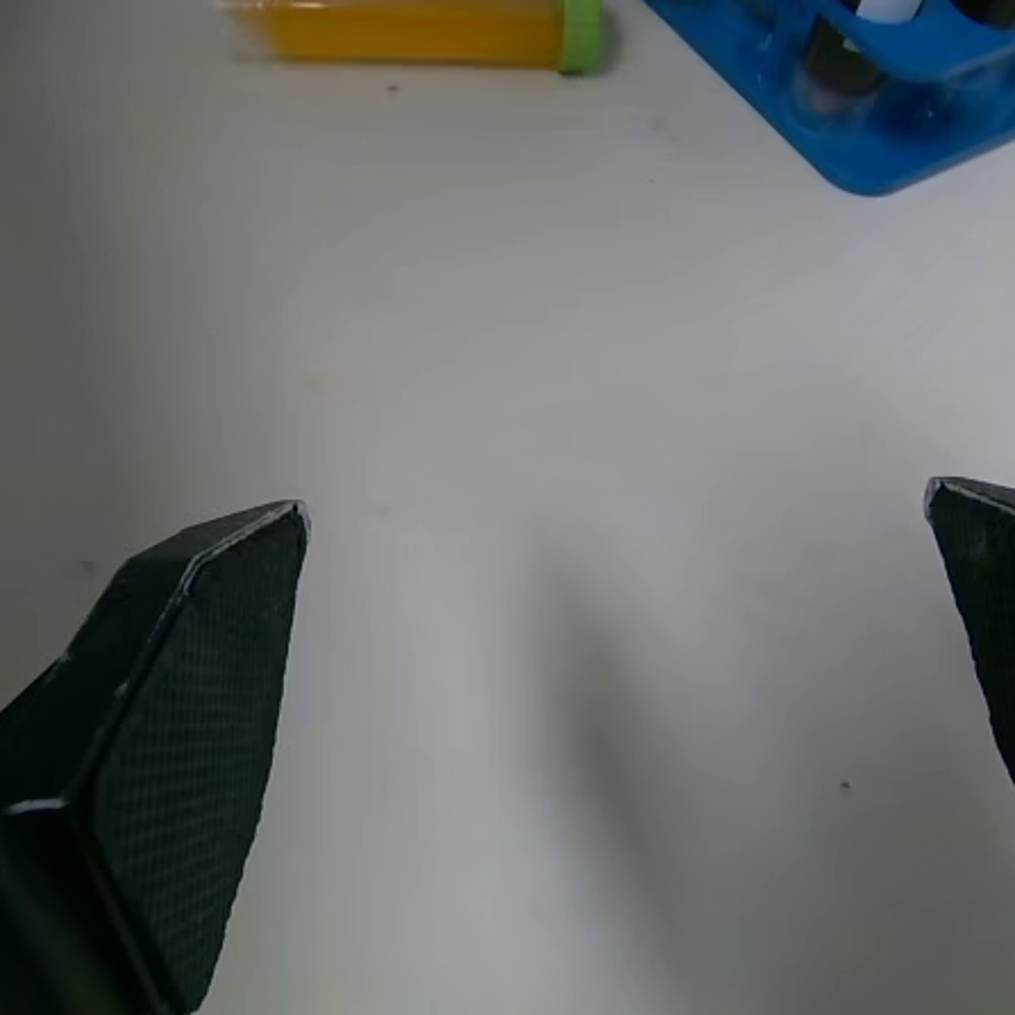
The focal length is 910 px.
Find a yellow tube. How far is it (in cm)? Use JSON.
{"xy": [525, 14], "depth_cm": 27.7}
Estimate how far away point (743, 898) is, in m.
0.165
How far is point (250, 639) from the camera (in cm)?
8.2
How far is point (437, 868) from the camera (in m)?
0.163
